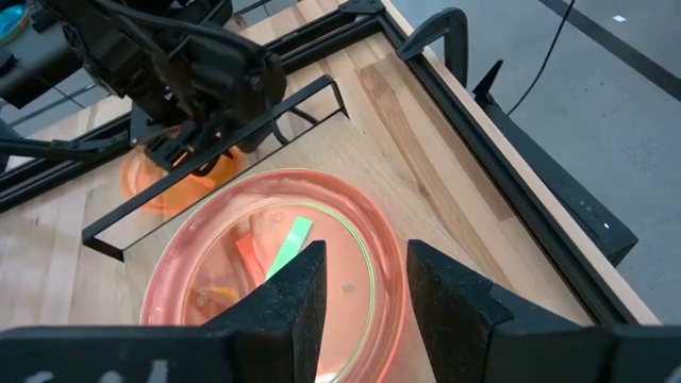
### Question for the scene: gripper goes 54mm ahead in its facing direction — is the orange plate at (228, 239) still beyond it?
[A] No
[B] Yes
[B] Yes

### Is the orange plate at (228, 239) found on the right side of the jaws from the camera's view?
[A] No
[B] Yes
[A] No

